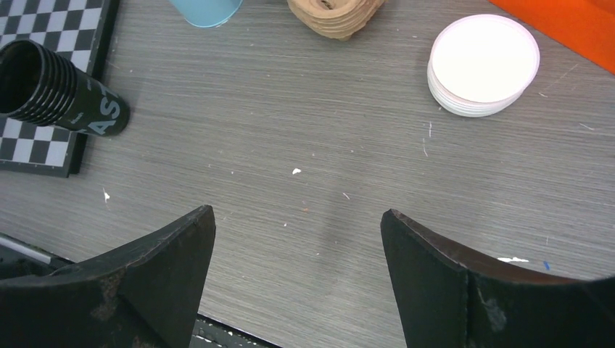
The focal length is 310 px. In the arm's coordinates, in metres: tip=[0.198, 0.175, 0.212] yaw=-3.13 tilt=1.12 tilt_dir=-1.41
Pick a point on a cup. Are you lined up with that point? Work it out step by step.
Cup: at (52, 96)
Going straight down, the gripper lands at: (354, 233)
Error right in the image ~ -0.309 m
Error up in the image ~ 0.148 m
Image right, in the arm's axes = (cos(yaw), sin(yaw)) = (cos(-3.13), sin(-3.13)) = (-1.000, -0.012)
Image up, in the arm's axes = (-sin(yaw), cos(yaw)) = (0.012, -1.000)
Move = error right * image right + error up * image up = -0.309 * (-1.000, -0.012) + 0.148 * (0.012, -1.000) = (0.311, -0.144) m
New position = tip + move = (0.198, 0.175) + (0.311, -0.144) = (0.509, 0.031) m
Distance to move = sqrt(0.311**2 + (-0.144)**2) = 0.343 m
Lined up (within 0.02 m)? 0.343 >= 0.02, so no
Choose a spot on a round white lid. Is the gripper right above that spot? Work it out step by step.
Round white lid: at (485, 54)
Going straight down, the gripper lands at: (354, 233)
Error right in the image ~ 0.134 m
Error up in the image ~ 0.160 m
Image right, in the arm's axes = (cos(yaw), sin(yaw)) = (cos(-3.13), sin(-3.13)) = (-1.000, -0.012)
Image up, in the arm's axes = (-sin(yaw), cos(yaw)) = (0.012, -1.000)
Move = error right * image right + error up * image up = 0.134 * (-1.000, -0.012) + 0.160 * (0.012, -1.000) = (-0.132, -0.162) m
New position = tip + move = (0.198, 0.175) + (-0.132, -0.162) = (0.066, 0.013) m
Distance to move = sqrt((-0.132)**2 + (-0.162)**2) = 0.209 m
Lined up (within 0.02 m)? 0.209 >= 0.02, so no
